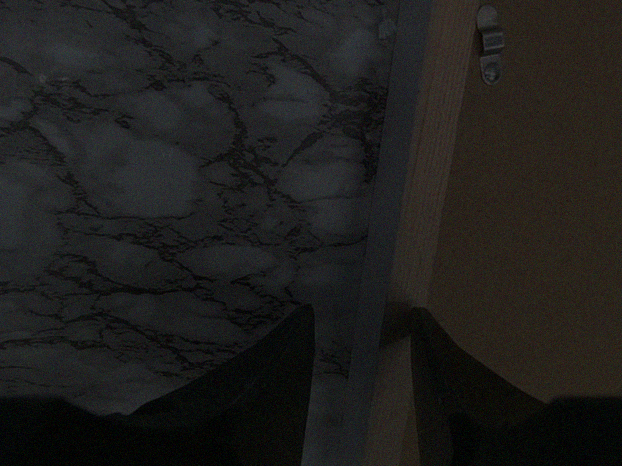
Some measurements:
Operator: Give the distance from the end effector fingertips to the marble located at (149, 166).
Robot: 7.4 centimeters.
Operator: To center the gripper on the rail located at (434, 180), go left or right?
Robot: Right.
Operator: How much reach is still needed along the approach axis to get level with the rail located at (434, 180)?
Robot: 2.9 centimeters.
